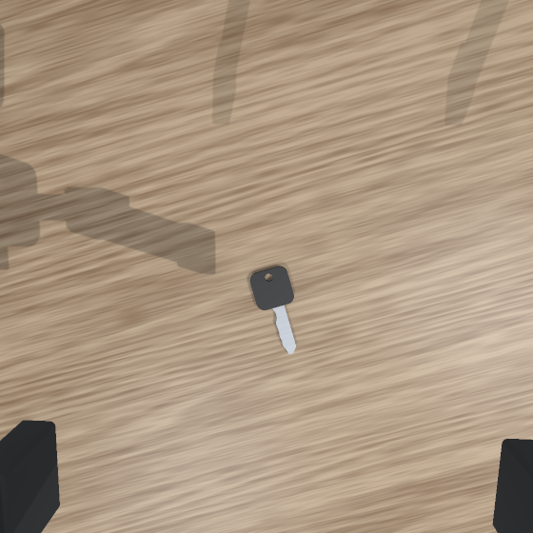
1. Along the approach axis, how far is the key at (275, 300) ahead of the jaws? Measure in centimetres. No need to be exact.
14cm
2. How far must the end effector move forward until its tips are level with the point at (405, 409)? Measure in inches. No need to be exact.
6in
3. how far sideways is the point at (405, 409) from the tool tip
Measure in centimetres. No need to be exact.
right 7cm
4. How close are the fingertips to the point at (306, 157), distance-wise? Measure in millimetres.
168mm
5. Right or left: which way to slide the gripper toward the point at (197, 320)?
left
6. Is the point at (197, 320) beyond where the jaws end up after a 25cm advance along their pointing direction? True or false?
false
